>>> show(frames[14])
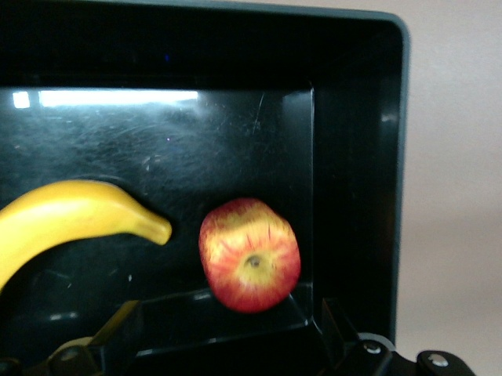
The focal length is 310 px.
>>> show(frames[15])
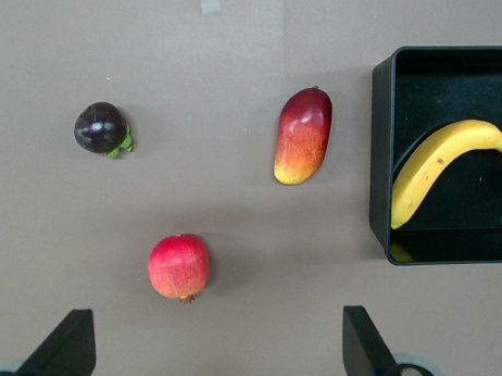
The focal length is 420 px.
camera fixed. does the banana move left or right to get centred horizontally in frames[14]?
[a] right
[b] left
a
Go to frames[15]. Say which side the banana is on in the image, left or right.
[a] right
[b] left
a
